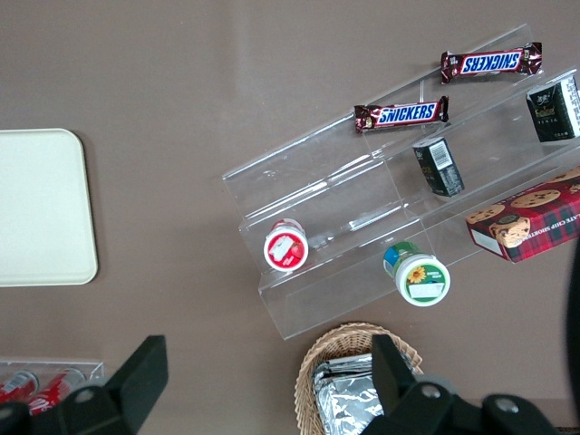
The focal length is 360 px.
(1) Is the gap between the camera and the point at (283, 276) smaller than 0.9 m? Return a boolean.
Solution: True
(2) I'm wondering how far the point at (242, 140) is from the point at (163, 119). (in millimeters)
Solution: Approximately 126 mm.
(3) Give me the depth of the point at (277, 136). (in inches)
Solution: Approximately 22.1 in.
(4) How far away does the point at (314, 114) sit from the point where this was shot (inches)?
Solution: Approximately 21.9 in.
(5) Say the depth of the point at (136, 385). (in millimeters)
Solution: Approximately 115 mm.
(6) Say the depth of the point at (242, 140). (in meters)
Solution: Approximately 0.564 m.
